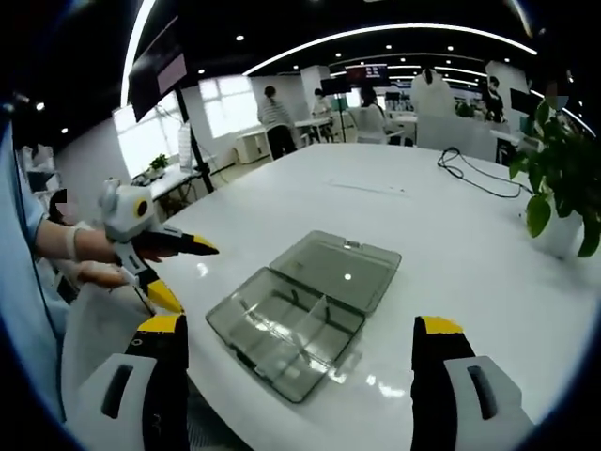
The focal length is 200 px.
Note to self: check how much farther the spot at pixel x=156, y=162 is from the camera than the spot at pixel x=368, y=107. Measure in metres. Answer in JSON.

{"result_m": 0.75}

Note to self: check how much farther the spot at pixel x=308, y=77 is from the camera than the spot at pixel x=183, y=121. Measure in metres. Answer in JSON.

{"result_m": 3.69}

Note to self: check how much farther the spot at pixel x=440, y=173 is from the camera than the spot at pixel x=282, y=337. Measure in metres. Answer in JSON.

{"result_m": 0.32}

Find the distance between the spot at pixel x=336, y=120 and the camera. Measure in metres. Answer in JSON.

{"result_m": 3.55}

